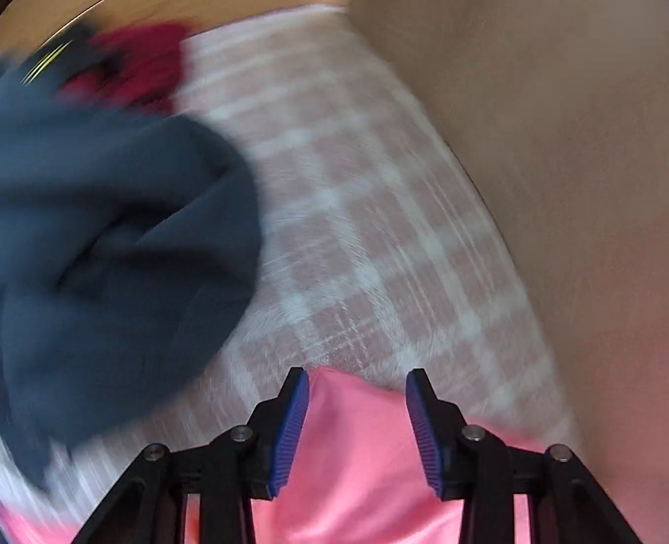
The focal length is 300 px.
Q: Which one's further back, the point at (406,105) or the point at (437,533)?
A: Probably the point at (406,105).
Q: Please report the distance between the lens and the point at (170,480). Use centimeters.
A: 5.9 cm, roughly.
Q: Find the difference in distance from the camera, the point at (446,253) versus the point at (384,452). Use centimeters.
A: About 2.4 cm further away.
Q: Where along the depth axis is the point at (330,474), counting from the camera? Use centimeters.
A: Approximately 12.8 cm.
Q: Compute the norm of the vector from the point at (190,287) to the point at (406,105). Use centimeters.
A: They're about 17.8 cm apart.
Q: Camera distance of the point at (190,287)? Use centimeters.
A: It's about 14.3 cm away.
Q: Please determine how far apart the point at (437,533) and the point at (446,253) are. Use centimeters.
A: Estimated: 16.5 cm.
